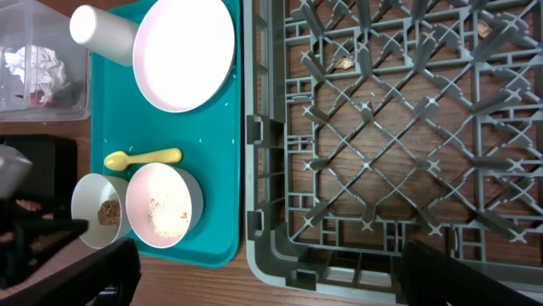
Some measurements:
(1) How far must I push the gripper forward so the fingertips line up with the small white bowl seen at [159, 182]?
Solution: 28.3 centimeters along the approach axis.
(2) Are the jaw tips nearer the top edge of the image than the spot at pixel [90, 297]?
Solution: Yes.
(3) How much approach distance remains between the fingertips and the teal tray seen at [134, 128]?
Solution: 36.7 centimeters forward.
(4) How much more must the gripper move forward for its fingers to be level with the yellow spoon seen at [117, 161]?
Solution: 33.5 centimeters more.
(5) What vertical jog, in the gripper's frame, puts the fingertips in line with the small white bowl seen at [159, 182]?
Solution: You'd move 14.2 centimeters down.
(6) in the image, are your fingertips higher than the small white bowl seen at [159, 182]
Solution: No.
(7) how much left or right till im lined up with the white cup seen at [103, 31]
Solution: 24.3 centimeters to the left, approximately.
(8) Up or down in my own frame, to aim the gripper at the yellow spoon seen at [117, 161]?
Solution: Move the gripper down.
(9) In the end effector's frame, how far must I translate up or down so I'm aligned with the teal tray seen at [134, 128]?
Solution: Go 8.7 centimeters down.
